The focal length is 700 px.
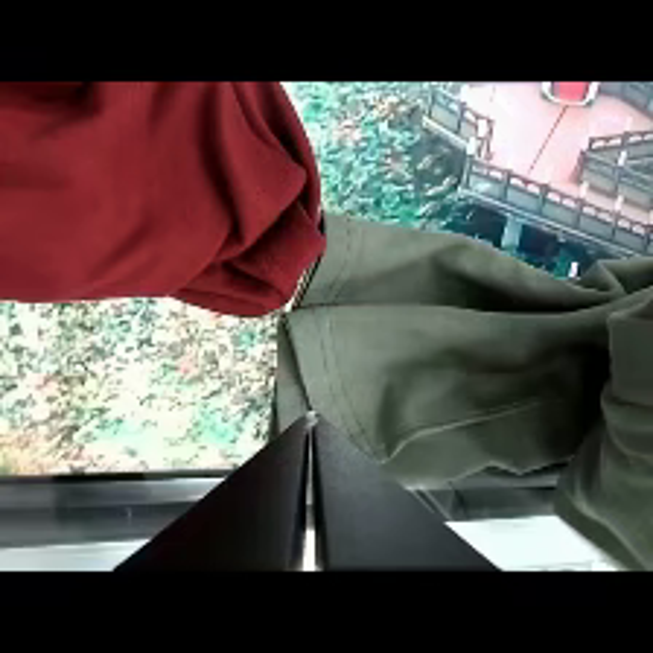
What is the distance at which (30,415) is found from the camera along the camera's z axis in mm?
310

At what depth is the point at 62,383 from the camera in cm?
31.0

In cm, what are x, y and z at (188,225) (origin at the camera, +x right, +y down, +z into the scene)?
(-4.5, -4.4, 27.4)

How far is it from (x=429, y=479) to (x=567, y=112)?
0.205 meters

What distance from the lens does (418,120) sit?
320 millimetres

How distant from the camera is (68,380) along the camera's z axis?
0.311 meters

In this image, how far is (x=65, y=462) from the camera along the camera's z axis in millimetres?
323

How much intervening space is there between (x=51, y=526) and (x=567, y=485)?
0.286m

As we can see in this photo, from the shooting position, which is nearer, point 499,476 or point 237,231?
point 237,231

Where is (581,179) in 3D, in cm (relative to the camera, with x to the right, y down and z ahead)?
(14.1, -8.1, 35.7)

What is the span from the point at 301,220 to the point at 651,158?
197mm

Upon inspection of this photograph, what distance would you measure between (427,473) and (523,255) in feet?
0.427

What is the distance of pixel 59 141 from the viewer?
0.221m

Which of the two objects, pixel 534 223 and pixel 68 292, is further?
pixel 534 223

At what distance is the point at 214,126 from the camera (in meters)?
0.261

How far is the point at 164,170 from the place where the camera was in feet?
0.861

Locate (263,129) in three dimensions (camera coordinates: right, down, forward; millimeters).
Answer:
(-17, -85, 287)

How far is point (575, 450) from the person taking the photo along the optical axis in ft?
1.368

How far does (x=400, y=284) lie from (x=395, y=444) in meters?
0.089

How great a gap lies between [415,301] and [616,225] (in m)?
0.119
